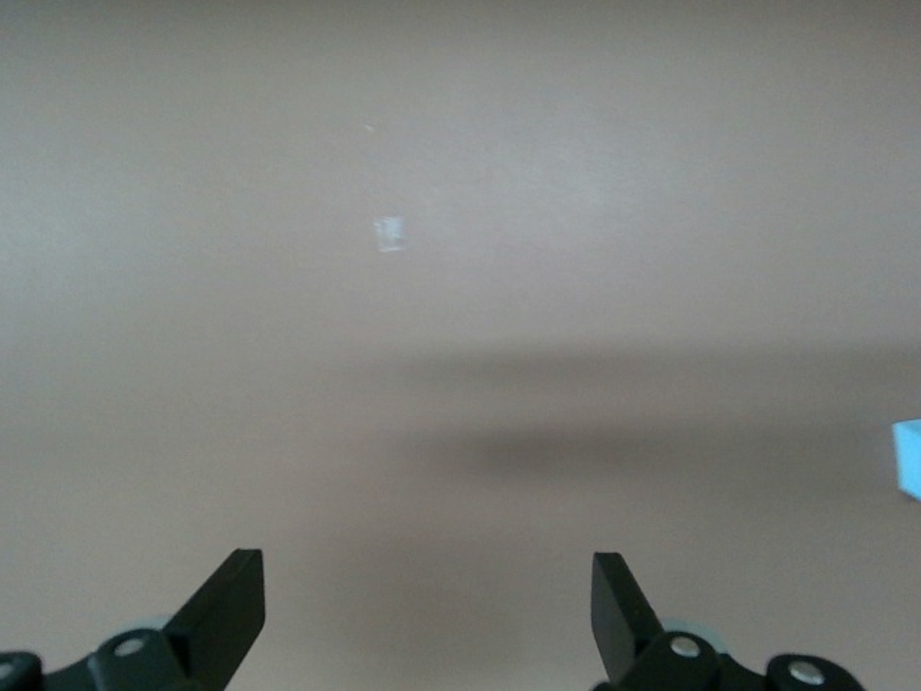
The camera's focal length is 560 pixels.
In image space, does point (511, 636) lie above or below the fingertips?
Below.
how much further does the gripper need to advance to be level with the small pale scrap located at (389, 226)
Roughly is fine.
~0.35 m.
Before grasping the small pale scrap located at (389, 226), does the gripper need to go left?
Yep.
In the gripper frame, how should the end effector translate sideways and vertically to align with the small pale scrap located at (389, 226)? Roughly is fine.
0.06 m to the left; 0.14 m up.
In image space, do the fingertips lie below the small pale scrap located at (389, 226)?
Yep.
